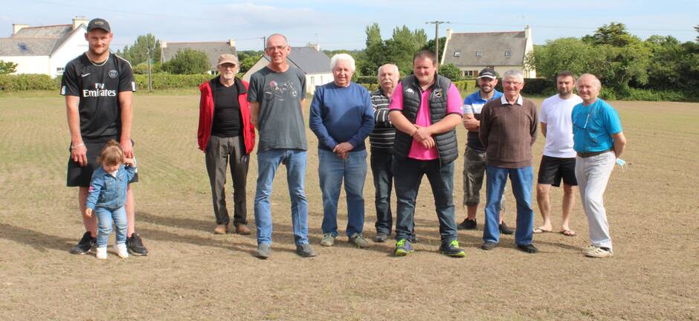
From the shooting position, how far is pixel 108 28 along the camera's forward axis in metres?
6.08

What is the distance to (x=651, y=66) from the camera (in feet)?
175

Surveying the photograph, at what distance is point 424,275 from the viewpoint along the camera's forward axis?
229 inches

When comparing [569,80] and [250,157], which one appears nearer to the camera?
[569,80]

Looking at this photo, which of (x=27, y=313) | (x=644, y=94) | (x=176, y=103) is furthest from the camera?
(x=644, y=94)

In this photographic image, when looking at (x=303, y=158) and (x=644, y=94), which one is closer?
(x=303, y=158)

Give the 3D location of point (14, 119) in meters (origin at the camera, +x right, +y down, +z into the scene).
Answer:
(-13.13, -1.62, 26.06)

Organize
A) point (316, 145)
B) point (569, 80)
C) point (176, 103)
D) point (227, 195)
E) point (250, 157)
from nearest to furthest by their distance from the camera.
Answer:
1. point (569, 80)
2. point (227, 195)
3. point (250, 157)
4. point (316, 145)
5. point (176, 103)

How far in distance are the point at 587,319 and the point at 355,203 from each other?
9.89 feet

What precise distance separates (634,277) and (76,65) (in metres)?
5.34

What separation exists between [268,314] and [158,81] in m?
65.7

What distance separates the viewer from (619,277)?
577cm

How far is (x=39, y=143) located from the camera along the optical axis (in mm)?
18031

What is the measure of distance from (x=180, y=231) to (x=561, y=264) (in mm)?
4253

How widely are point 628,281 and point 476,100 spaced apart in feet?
9.61

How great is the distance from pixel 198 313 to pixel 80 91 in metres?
2.64

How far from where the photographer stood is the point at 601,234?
6664 millimetres

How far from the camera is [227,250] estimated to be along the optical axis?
678 cm

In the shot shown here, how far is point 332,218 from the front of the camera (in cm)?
714

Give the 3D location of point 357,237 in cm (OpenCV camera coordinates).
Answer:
(8, 82, 712)

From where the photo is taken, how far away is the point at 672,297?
5219 mm

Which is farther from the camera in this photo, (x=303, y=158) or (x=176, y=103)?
(x=176, y=103)

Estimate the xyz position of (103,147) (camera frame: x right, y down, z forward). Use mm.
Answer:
(-2308, -122, 6242)
